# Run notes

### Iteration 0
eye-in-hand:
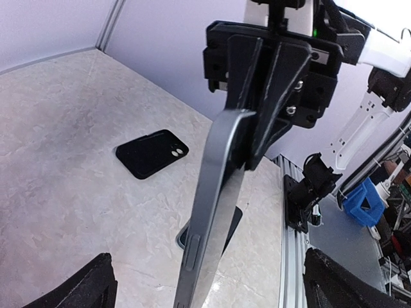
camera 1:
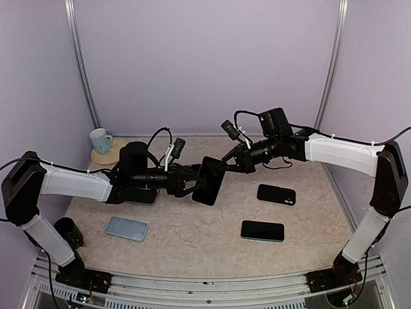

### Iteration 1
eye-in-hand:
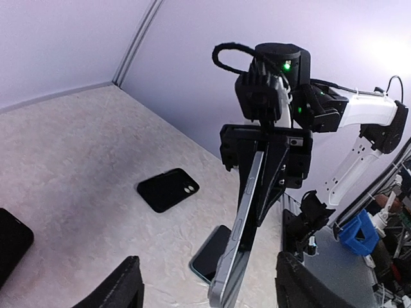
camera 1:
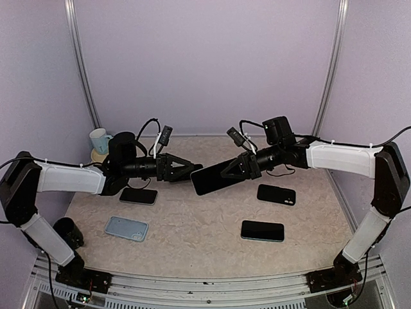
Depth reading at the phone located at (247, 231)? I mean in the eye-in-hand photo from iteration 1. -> Close to 16 cm.
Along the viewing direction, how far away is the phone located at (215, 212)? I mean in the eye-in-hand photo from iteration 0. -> About 7 cm.
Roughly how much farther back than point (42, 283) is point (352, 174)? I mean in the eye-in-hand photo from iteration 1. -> Something like 26 cm.
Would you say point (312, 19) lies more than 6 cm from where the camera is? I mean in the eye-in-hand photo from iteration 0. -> Yes.
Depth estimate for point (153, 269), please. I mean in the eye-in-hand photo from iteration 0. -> That's 26 cm.
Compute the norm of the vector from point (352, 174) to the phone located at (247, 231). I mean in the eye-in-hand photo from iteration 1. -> Close to 43 cm.
